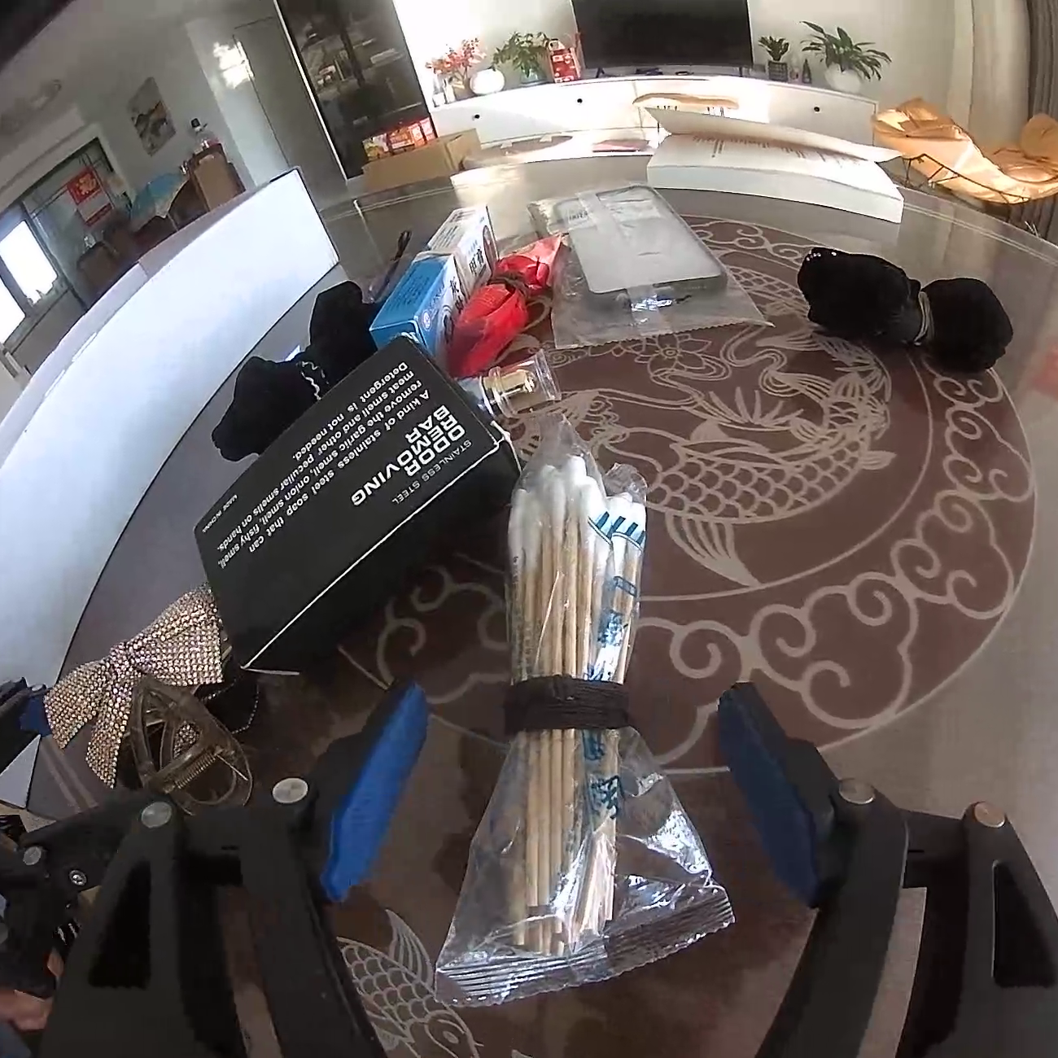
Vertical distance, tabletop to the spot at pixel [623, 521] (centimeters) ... 3
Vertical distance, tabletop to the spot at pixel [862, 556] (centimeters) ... 0
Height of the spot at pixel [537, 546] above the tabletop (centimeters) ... 3
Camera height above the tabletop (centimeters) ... 14
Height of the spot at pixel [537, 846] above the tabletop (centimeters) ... 4
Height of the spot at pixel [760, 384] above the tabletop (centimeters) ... 0
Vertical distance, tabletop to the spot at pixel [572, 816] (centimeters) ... 3
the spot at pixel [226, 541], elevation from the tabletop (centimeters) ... 4
